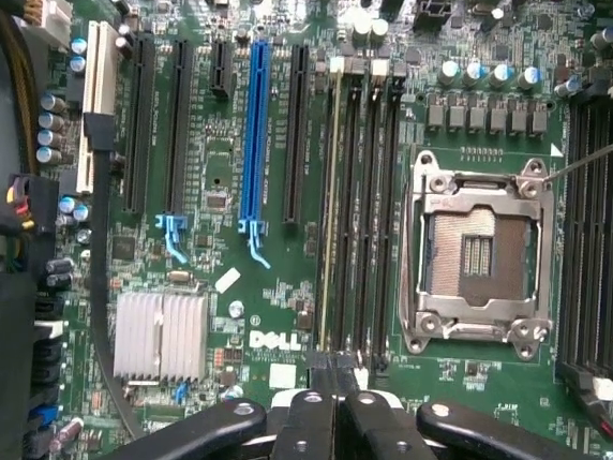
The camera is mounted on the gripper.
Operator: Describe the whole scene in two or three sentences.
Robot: A green Dell circuit board fills most of the view, with a silver finned heatsink at the lower left and a metal-framed processor socket at the right. Long black slots, a blue slot and a white slot run up and down the board, and a black cable runs down the left side. The black fingers of a gripper are at the bottom edge.
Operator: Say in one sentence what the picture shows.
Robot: A green Dell computer motherboard is seen from above, with a black gripper reaching in from the bottom edge.
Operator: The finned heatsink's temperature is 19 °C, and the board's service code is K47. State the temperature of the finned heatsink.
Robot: 19 °C
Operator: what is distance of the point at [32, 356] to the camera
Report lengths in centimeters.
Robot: 21.2 cm
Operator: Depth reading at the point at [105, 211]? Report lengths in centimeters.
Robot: 21.3 cm
